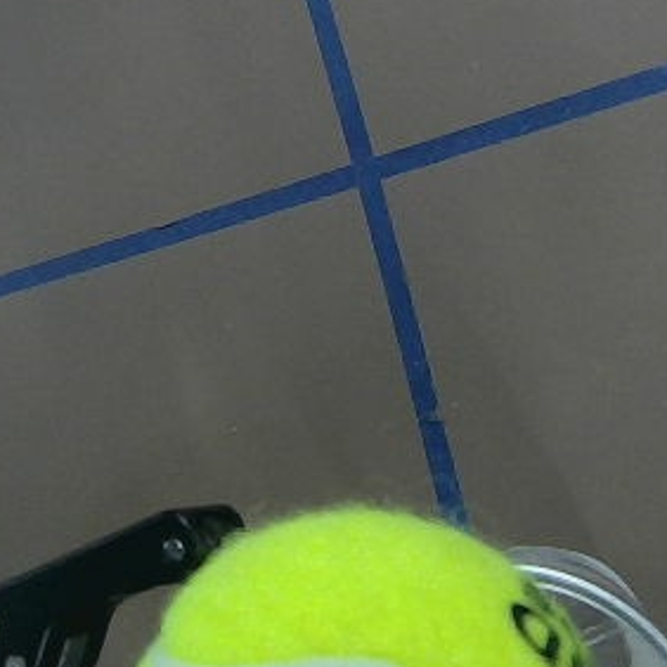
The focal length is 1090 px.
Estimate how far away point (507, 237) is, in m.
0.430
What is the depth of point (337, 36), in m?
0.464
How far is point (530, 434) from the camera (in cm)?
41.9
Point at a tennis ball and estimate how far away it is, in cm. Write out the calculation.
Position in the image: (346, 630)
Edges: (159, 632), (575, 632)
Apparent span = 575 - 159 = 416 px
Actual span ≈ 5.8 cm
Depth = focal length · actual span / apparent span = 1090 · 5.8 / 416 = 15.2 cm
